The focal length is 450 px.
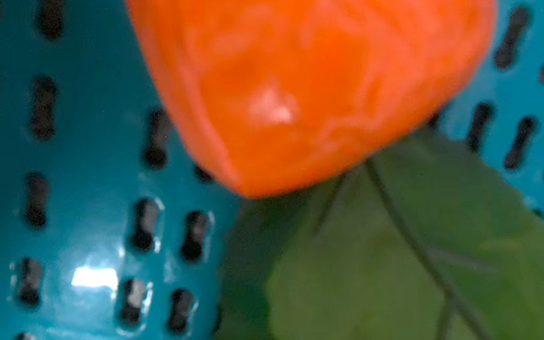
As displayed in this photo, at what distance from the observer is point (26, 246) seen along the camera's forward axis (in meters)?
0.084

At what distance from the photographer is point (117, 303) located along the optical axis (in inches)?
3.46

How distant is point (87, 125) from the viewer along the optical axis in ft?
0.259

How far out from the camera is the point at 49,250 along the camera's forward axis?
8.5cm

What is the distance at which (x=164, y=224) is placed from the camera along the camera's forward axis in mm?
84

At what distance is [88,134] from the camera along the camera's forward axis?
3.12 inches

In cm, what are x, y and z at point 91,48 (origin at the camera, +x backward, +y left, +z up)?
(-7.6, 2.8, 1.7)

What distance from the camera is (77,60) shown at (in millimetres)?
77

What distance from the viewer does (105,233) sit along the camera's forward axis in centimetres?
8.4

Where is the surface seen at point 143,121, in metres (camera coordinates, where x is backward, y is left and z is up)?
(-0.079, 0.021, 0.007)

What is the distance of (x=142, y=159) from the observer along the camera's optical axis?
8.1 cm

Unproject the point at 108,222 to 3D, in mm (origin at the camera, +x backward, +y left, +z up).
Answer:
(-84, 29, -9)
